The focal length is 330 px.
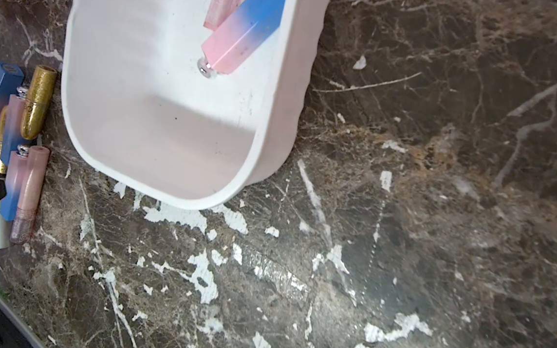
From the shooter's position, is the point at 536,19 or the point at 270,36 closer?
the point at 536,19

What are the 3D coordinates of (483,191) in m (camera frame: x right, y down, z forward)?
(0.110, 0.008, 0.172)

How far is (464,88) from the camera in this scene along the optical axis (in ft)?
0.569

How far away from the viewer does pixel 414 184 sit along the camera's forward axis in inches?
7.39

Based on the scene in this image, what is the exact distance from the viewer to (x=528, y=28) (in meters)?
0.159

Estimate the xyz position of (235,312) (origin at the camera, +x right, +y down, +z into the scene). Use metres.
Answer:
(-0.032, 0.097, 0.251)

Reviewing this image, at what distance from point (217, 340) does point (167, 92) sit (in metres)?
0.188

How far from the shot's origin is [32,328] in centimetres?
38.4

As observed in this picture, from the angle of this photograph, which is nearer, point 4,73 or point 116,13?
point 116,13

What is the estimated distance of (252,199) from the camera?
0.786ft

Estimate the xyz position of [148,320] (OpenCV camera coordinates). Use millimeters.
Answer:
(-113, 119, 295)

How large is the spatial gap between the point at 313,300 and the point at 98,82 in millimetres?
209

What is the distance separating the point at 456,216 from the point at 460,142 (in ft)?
0.124

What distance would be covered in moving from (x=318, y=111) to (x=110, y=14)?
0.531 feet

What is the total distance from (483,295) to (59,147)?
0.390 m

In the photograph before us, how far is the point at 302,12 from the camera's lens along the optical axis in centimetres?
15.6

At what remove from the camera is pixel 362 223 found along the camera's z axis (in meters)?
0.203

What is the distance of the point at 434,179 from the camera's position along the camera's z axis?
18.3 cm

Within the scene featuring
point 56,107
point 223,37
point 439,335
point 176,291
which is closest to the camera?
point 439,335

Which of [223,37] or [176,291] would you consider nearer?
[223,37]

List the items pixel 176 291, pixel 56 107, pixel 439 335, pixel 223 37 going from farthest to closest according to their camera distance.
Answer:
pixel 56 107 > pixel 176 291 > pixel 223 37 > pixel 439 335

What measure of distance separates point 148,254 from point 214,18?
0.192 meters

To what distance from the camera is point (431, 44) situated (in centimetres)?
18.0
